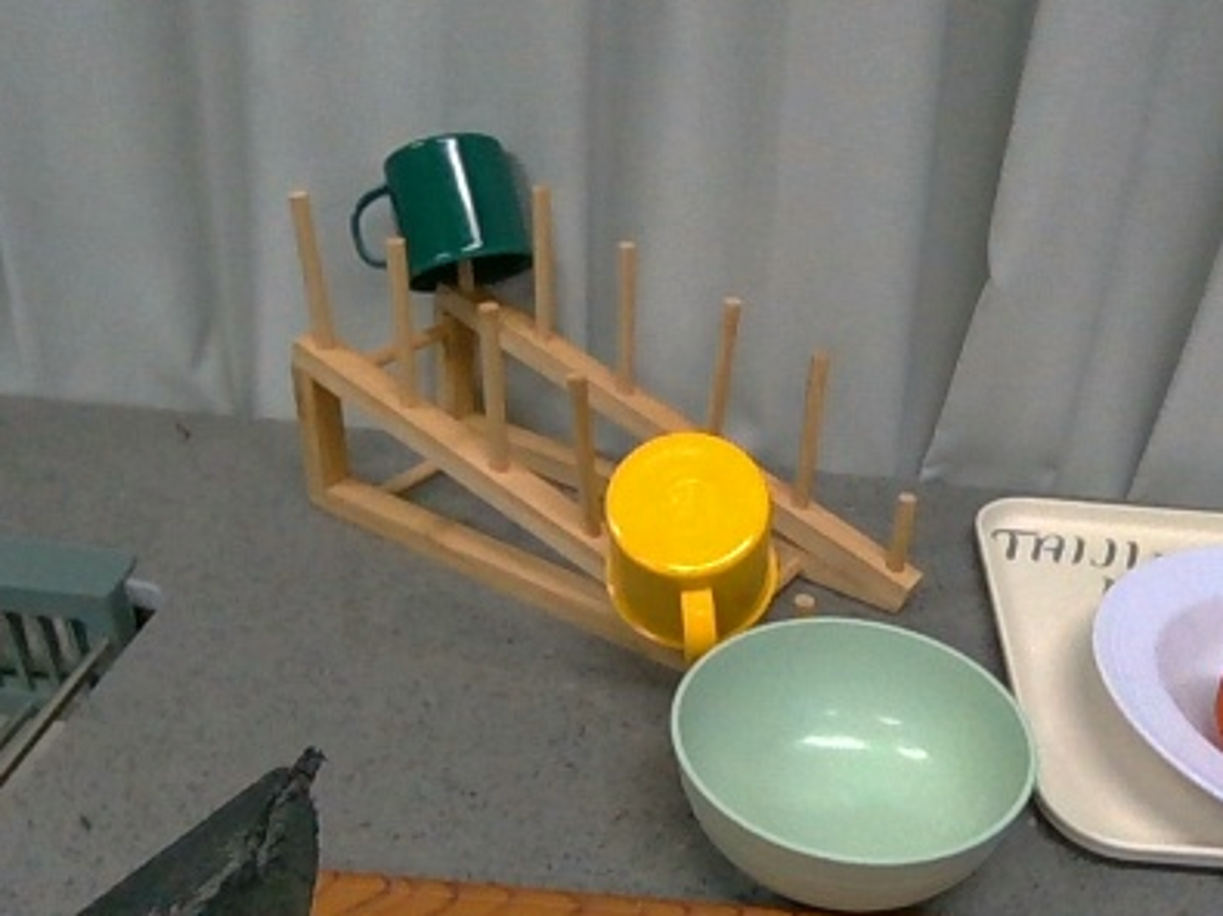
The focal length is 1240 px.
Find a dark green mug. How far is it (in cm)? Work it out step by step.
Position in the image: (447, 184)
Endpoints: (420, 139), (450, 281)
Size in pixels = sqrt((450 - 420)**2 + (281 - 139)**2) = 145 px
Actual size ~ 7.6 cm
Distance = focal length * actual size / size in pixels = 1240 * 7.6 / 145 = 65.0 cm
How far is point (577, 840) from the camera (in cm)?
49.3
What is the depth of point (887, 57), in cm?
62.1
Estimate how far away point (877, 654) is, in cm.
52.8
